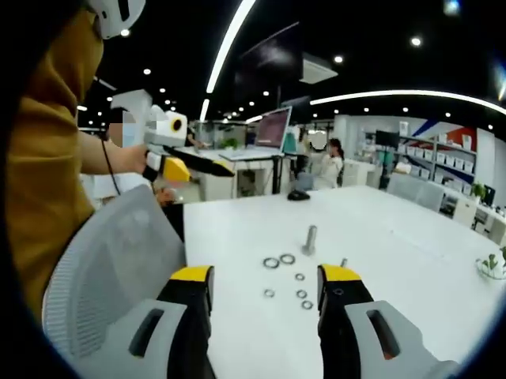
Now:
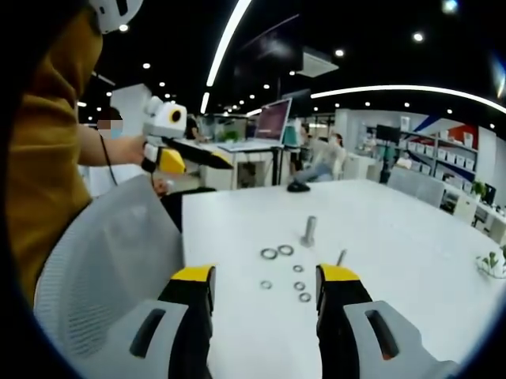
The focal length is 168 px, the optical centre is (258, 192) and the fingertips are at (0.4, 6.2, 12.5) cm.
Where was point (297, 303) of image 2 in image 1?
[298, 310]
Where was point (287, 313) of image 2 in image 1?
[289, 321]
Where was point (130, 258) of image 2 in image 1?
[133, 266]
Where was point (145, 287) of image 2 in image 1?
[146, 292]
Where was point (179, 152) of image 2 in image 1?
[183, 161]
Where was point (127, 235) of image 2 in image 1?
[131, 244]
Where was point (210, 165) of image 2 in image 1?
[212, 173]
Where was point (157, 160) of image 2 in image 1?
[160, 168]
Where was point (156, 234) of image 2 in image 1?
[158, 244]
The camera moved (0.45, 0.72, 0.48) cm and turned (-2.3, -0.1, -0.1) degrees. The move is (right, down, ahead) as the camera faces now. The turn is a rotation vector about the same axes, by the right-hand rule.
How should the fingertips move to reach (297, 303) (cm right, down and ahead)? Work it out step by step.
In image 1: (298, 310)
Lens distortion: too large to triangulate
Estimated depth: about 20.6 cm
Right of the camera: about 5.7 cm
Down from the camera: about 16.5 cm
From the fingertips = (right, down, depth) - fingertips = (5.7, 16.5, 20.6) - (0.4, 6.2, 12.5) = (5.3, 10.3, 8.1) cm
Between the fingers? no
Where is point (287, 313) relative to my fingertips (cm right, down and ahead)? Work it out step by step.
In image 1: (289, 321)
Lens distortion: too large to triangulate
Estimated depth: about 18.9 cm
Right of the camera: about 4.1 cm
Down from the camera: about 17.1 cm
From the fingertips = (right, down, depth) - fingertips = (4.1, 17.1, 18.9) - (0.4, 6.2, 12.5) = (3.7, 10.9, 6.4) cm
Between the fingers? no
